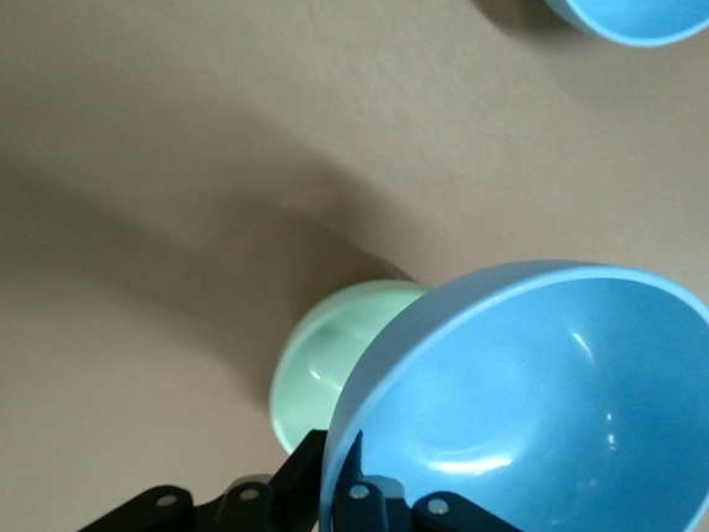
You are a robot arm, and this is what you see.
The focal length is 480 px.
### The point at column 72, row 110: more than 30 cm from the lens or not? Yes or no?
No

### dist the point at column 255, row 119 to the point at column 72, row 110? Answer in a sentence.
The distance of the point at column 255, row 119 from the point at column 72, row 110 is about 8.6 cm.

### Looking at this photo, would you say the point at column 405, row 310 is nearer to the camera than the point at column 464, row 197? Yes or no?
Yes

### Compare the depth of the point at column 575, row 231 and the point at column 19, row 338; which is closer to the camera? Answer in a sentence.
Looking at the point at column 575, row 231 and the point at column 19, row 338, what sits nearer the lens is the point at column 19, row 338.

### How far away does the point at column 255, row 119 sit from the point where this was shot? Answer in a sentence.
The camera's distance to the point at column 255, row 119 comes out to 24.8 cm.

